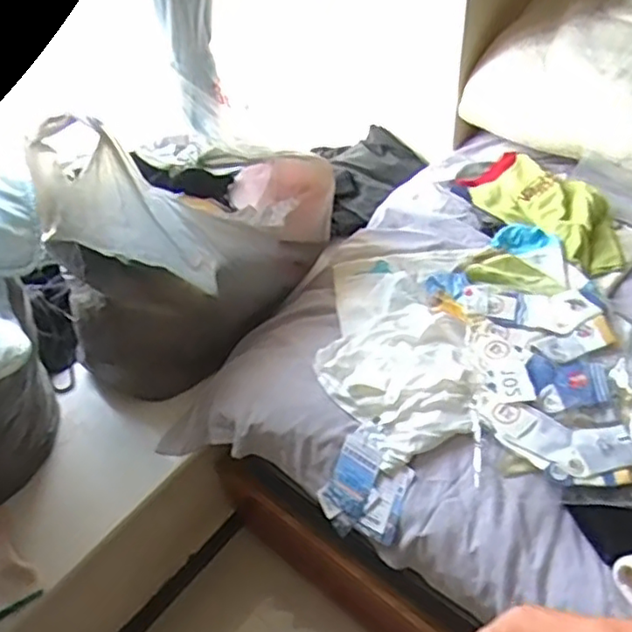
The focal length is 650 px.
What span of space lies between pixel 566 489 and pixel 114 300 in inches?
29.47

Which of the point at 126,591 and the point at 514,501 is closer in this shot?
the point at 514,501

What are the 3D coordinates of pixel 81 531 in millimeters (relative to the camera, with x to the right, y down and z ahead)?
(-388, 357, 1068)

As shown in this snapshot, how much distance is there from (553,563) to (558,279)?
0.50 meters

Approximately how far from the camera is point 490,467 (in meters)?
0.90

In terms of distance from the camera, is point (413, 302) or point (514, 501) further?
point (413, 302)

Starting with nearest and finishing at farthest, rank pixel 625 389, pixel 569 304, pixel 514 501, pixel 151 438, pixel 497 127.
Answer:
pixel 514 501
pixel 625 389
pixel 569 304
pixel 151 438
pixel 497 127

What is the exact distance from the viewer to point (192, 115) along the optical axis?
151.3 centimetres

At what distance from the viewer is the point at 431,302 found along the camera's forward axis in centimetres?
110.7

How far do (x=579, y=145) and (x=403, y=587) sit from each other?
0.89 metres

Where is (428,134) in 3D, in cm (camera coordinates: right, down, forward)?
(26.4, -42.5, 150.9)

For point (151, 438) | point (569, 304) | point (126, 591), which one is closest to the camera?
point (569, 304)

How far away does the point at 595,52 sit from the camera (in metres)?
1.21

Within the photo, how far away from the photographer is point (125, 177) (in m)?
0.92

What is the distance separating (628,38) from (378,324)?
67.6 cm

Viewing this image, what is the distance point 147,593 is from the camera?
4.380ft

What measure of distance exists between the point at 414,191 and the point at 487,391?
21.02 inches

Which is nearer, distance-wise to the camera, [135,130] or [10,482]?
[10,482]

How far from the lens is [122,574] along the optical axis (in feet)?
4.20

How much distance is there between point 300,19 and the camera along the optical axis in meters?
1.62

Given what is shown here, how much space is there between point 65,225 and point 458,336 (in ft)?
2.15

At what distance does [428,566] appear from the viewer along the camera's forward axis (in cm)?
89.4

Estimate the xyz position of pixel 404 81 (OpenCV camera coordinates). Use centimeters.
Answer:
(21.3, -56.4, 155.6)
